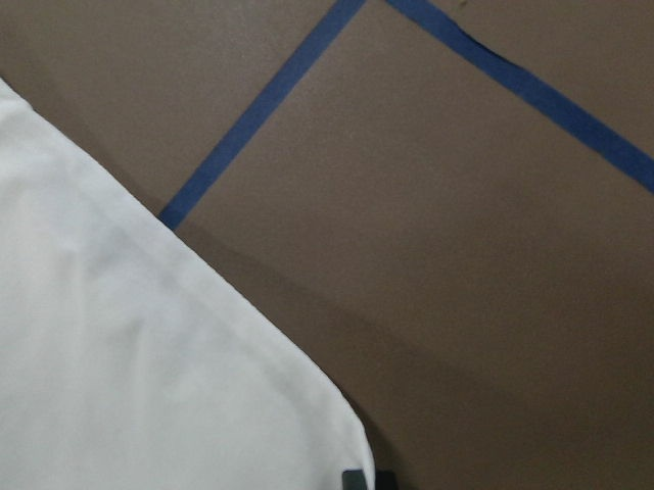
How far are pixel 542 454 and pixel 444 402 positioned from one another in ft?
0.119

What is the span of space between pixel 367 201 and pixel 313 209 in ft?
0.072

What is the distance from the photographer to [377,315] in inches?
7.07

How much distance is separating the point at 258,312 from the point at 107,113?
0.383ft

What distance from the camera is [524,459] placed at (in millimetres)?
163

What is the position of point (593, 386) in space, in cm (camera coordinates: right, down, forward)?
(9.1, 4.9, 16.2)

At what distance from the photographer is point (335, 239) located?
0.186 metres

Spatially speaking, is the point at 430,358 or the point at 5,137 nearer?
the point at 430,358

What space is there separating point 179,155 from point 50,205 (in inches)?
2.40

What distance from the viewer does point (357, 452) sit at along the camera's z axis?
16.6cm

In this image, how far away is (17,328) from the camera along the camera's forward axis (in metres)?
0.204

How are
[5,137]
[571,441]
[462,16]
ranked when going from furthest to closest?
[5,137]
[462,16]
[571,441]

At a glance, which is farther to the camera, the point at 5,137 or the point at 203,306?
the point at 5,137

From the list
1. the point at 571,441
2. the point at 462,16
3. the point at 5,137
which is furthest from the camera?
the point at 5,137

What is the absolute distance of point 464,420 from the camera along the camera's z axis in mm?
169

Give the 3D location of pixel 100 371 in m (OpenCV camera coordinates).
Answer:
(-0.093, 0.052, 0.192)

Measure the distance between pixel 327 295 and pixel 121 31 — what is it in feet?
0.512

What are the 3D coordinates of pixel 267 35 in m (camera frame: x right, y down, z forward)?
(-0.026, -0.089, 0.202)

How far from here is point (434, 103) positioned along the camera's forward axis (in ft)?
0.605

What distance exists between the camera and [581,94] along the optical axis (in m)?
0.174

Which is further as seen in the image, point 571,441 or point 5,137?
point 5,137

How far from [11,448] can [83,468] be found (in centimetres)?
3.6

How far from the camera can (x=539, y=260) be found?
6.70 inches
